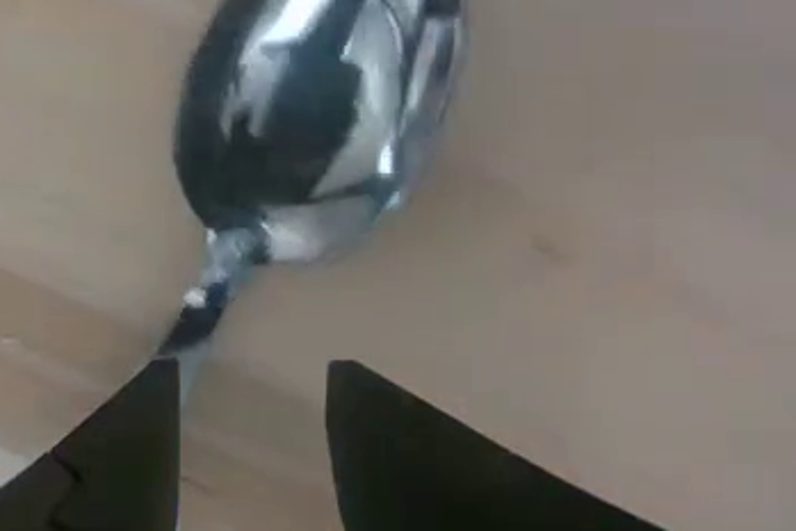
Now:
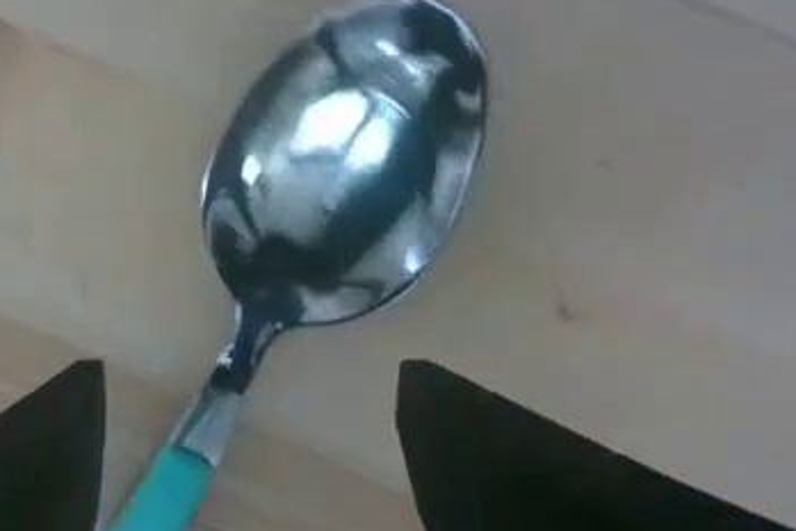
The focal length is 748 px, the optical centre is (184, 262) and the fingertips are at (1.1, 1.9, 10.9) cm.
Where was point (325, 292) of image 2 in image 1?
[297, 228]
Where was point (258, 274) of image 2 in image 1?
[230, 208]
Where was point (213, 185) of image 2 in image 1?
[185, 111]
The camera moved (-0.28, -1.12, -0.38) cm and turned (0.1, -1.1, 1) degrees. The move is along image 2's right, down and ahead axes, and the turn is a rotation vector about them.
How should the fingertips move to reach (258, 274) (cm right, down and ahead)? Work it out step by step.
Match in image 1: (230, 208)
Lens distortion: small
Without the rotation = (230, 208) rotated by (-0.1, 1.1, -1) degrees = (243, 208)
Disparity in y = 208 - 274 = -66 px
Pixels from centre = 208 - 262 = -54 px
Depth = (focal length * move down - pixels from centre * move ahead) / disparity = (748 * (-1.12) - (-54) * (-0.38)) / (-66) = (-837.76 - 20.52) / (-66) = -858.28 / (-66) = 13.0 cm
Right of the camera = (x - centre x) * depth / focal length = (258 - 184) * 13.0 / 748 = 1.3 cm
Down from the camera = (y - centre y) * depth / focal length = (274 - 262) * 13.0 / 748 = 0.2 cm
From the fingertips = (right, down, depth) - fingertips = (1.3, 0.2, 13.0) - (1.1, 1.9, 10.9) = (0.2, -1.7, 2.1) cm
Is that point where the fingertips would close? no
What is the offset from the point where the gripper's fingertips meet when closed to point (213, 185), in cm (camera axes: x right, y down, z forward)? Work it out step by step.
Match in image 1: (185, 111)
Lens distortion: small
Without the rotation = (185, 111) rotated by (-0.1, 1.1, -1) degrees = (197, 112)
Disparity in y = 112 - 185 = -73 px
Pixels from centre = 112 - 262 = -150 px
Depth = (focal length * move down - pixels from centre * move ahead) / disparity = (748 * (-1.12) - (-150) * (-0.38)) / (-73) = (-837.76 - 57) / (-73) = -894.76 / (-73) = 12.3 cm
Right of the camera = (x - centre x) * depth / focal length = (213 - 184) * 12.3 / 748 = 0.5 cm
Down from the camera = (y - centre y) * depth / focal length = (185 - 262) * 12.3 / 748 = -1.3 cm
From the fingertips = (right, down, depth) - fingertips = (0.5, -1.3, 12.3) - (1.1, 1.9, 10.9) = (-0.6, -3.2, 1.4) cm
Is that point where the fingertips would close? no
